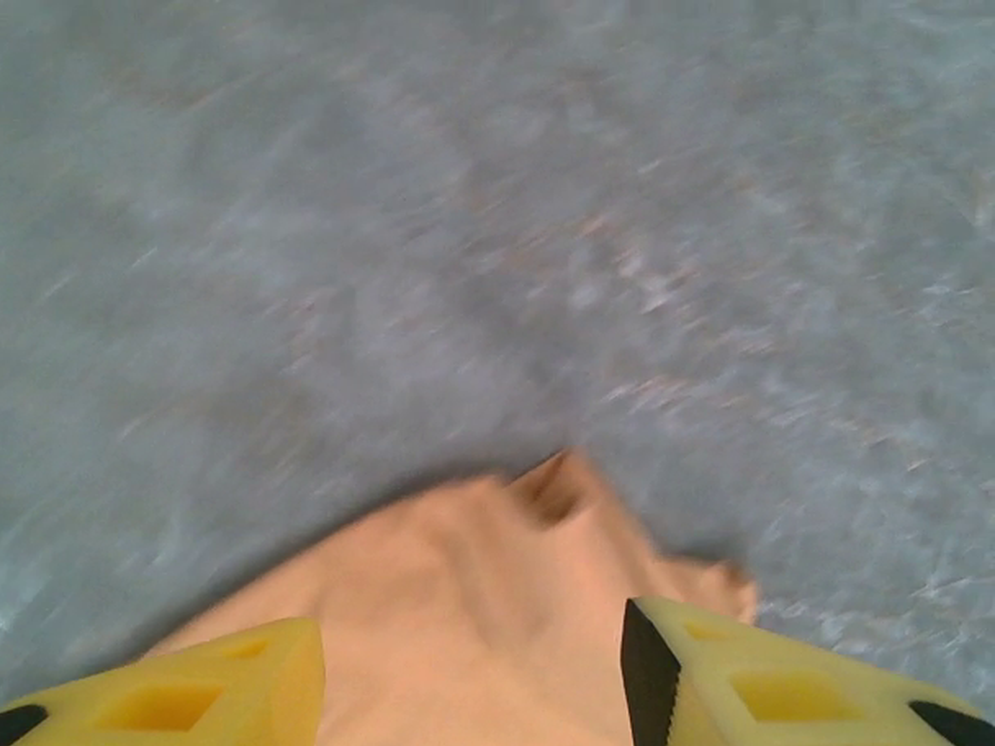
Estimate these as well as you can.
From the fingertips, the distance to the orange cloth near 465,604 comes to 11.2 cm.
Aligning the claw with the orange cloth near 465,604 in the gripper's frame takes 0.2 cm left and 7.5 cm down.
